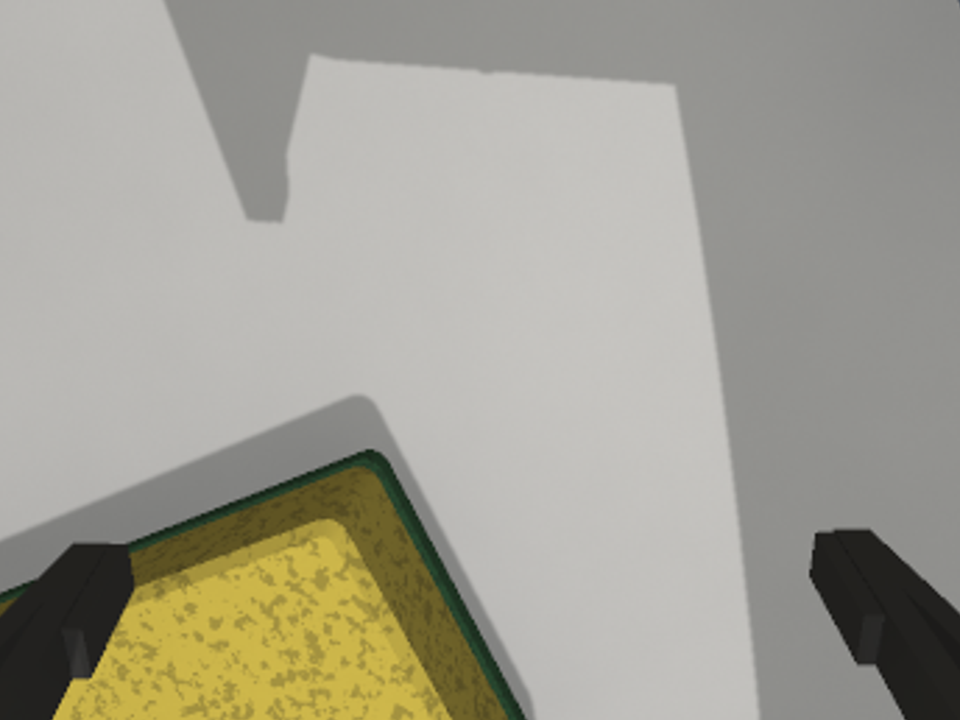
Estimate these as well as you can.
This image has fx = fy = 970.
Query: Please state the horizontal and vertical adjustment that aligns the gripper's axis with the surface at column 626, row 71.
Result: 0.024 meters right and 0.046 meters up.
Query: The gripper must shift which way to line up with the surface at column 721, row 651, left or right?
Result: Right.
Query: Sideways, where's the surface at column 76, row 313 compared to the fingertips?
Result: 0.072 meters left.
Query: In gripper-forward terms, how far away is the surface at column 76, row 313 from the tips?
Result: 0.076 meters.
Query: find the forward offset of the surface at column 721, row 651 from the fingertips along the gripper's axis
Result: 0.050 meters.
